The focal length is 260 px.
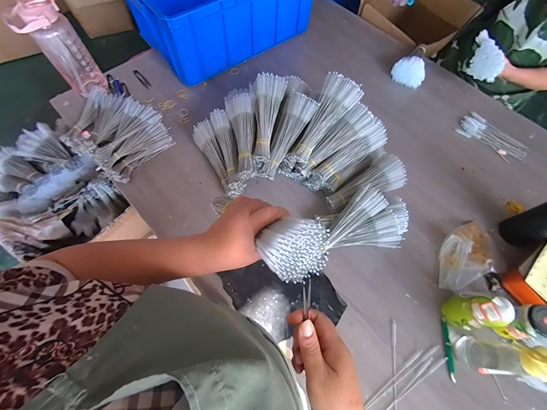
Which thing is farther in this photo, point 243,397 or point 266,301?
point 266,301

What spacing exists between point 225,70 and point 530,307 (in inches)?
43.87

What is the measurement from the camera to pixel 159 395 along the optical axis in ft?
0.637

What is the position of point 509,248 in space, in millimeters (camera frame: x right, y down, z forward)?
(658, 121, 729)

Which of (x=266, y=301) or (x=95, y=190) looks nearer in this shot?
(x=266, y=301)

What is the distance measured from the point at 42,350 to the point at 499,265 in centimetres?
94.3

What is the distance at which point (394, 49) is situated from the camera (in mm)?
1057

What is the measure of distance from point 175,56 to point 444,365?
3.754 ft

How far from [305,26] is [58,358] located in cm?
129.0

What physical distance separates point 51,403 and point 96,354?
0.118 feet

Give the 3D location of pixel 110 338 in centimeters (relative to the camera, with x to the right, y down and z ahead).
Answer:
(-13.1, 10.7, 21.1)

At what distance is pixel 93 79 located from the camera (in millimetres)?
913

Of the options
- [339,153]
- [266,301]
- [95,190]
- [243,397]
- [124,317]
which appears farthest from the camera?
[95,190]

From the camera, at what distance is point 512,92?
3.418 ft

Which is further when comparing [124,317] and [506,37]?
[506,37]

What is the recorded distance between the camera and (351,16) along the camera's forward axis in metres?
1.152

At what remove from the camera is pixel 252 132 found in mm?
737

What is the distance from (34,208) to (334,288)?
1.227m

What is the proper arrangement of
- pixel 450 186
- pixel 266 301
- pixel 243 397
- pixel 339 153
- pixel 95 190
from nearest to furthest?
1. pixel 243 397
2. pixel 266 301
3. pixel 339 153
4. pixel 450 186
5. pixel 95 190

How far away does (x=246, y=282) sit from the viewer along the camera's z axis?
66.6 cm

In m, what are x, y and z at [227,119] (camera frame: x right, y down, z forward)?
(-0.132, -0.250, 0.762)

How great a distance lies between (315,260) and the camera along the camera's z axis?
33.1 centimetres

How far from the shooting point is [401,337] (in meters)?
0.628
